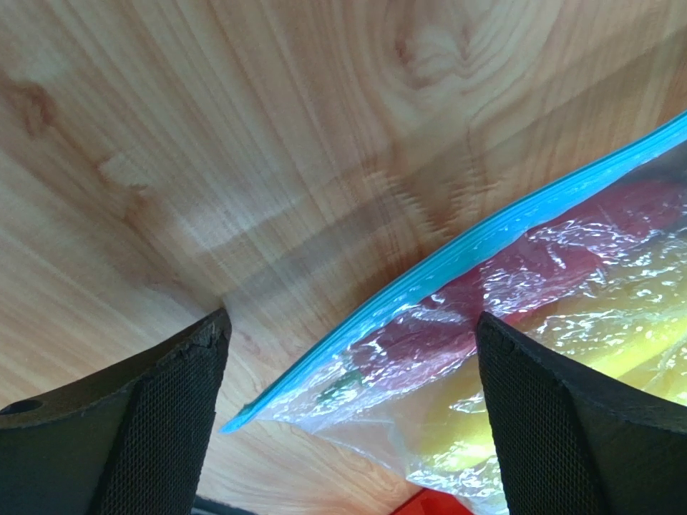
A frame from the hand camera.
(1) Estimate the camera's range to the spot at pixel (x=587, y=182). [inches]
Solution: 5.9
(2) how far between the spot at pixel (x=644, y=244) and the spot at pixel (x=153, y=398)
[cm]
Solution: 16.2
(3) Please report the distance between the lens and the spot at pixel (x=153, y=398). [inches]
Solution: 3.7
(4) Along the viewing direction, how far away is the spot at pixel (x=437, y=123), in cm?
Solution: 12.6
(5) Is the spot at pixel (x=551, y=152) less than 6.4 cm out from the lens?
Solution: no
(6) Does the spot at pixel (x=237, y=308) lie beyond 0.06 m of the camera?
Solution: yes
